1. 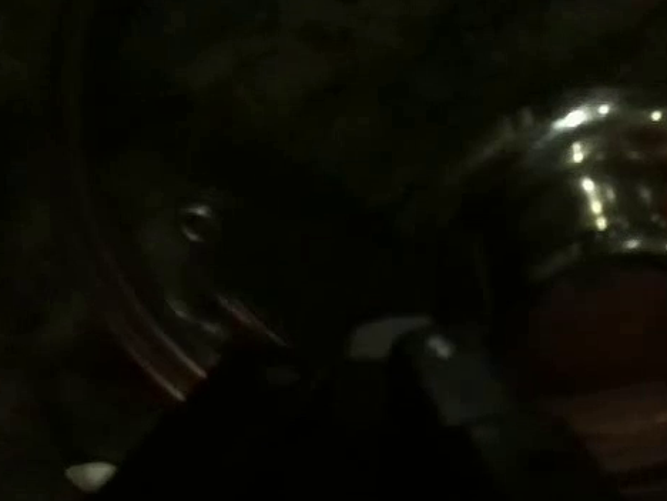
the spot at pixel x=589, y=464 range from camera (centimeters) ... 9.7
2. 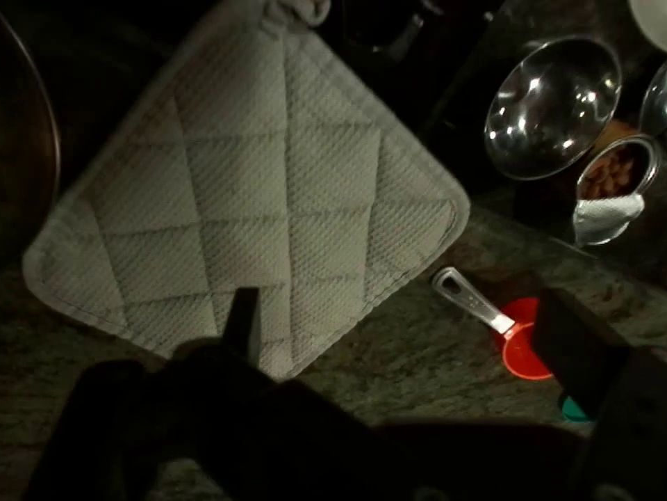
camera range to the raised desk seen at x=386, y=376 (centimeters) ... 41.5
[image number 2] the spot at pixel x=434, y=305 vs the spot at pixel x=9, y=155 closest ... spot at pixel x=9, y=155
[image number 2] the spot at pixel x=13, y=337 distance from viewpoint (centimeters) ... 29.5
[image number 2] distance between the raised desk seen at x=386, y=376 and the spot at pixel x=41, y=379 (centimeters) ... 25.1
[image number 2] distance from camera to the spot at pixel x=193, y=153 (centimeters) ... 25.5
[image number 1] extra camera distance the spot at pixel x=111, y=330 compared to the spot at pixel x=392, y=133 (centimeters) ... 3.2
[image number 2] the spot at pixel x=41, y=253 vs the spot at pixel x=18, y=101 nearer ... spot at pixel x=18, y=101
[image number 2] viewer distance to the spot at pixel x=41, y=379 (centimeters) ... 32.0
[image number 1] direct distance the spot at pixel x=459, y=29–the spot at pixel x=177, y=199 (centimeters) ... 6.7
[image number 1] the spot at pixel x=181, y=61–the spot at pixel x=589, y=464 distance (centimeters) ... 12.0
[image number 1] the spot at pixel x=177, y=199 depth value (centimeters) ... 21.1
